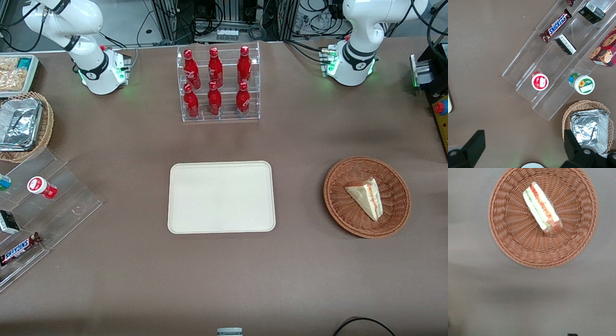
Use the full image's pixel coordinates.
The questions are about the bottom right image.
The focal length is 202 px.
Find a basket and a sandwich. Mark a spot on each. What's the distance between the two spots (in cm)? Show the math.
Basket: pixel (512, 232), depth ≈ 59.7 cm
Sandwich: pixel (542, 208), depth ≈ 49.0 cm
Gap across the image ≈ 8.8 cm
Depth gap = 59.7 − 49.0 = 10.7 cm
Total distance = √(gap across the image² + depth gap²) = √(8.8² + 10.7²) = 13.9 cm
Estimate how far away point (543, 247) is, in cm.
60.4
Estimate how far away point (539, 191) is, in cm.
51.0
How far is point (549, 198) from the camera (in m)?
0.512
